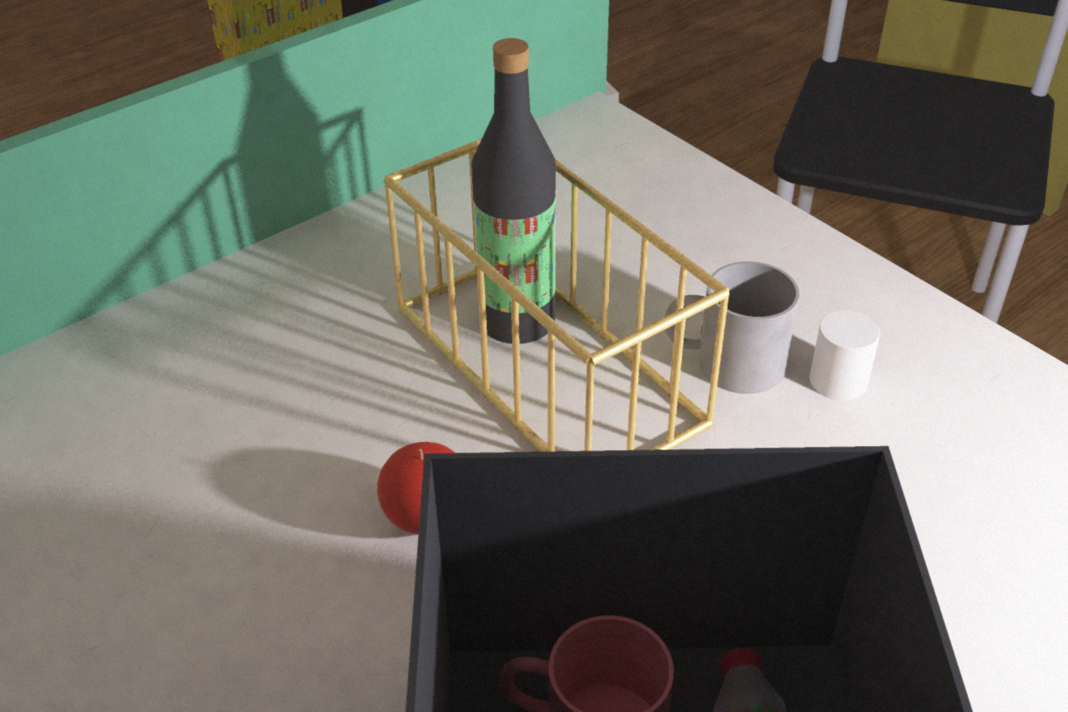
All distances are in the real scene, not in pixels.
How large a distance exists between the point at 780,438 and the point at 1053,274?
1.706m

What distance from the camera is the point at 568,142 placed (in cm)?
145.3

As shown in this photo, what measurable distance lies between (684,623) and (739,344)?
294 millimetres

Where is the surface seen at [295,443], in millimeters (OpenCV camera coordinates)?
(-215, 79, 1087)

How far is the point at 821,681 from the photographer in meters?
0.898

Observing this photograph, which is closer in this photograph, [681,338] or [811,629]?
[811,629]

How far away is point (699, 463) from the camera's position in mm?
780

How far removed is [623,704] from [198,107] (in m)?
0.700

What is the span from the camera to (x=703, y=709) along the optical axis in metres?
0.882

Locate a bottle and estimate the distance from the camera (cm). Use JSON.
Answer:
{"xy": [515, 200], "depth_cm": 106.9}

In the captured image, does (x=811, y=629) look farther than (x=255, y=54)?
No

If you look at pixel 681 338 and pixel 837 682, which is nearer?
pixel 837 682

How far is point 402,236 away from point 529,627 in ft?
1.814

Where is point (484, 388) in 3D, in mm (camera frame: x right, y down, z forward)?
(-46, 31, 1122)

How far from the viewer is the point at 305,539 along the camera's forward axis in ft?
3.302

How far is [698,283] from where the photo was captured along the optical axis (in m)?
1.252

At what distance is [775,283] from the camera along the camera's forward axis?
3.707 ft

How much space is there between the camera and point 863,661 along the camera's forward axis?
2.715ft
